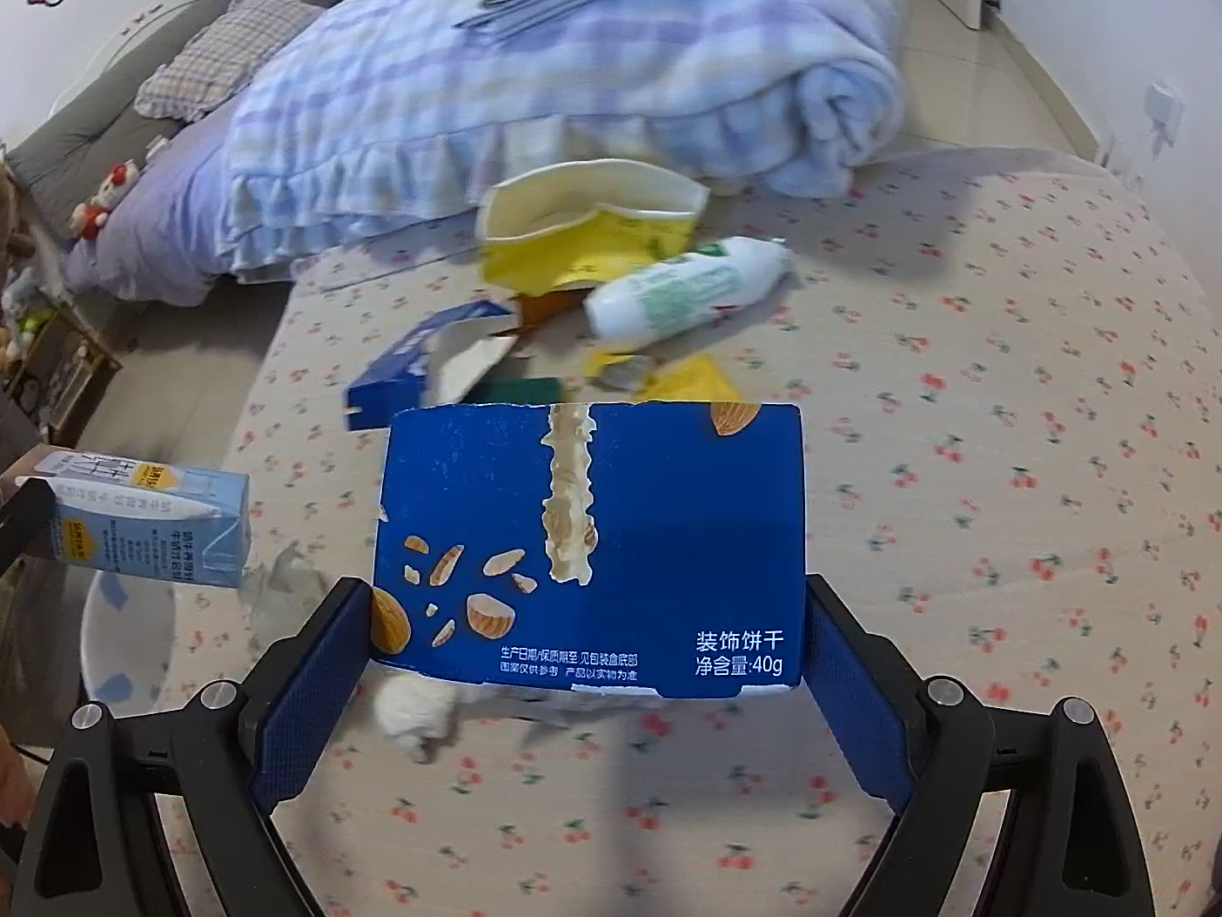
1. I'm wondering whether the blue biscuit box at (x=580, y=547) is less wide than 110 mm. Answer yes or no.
yes
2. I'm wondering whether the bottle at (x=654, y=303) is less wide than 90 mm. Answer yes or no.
yes
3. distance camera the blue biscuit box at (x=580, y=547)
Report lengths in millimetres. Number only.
103
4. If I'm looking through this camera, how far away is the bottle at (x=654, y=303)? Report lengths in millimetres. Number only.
266
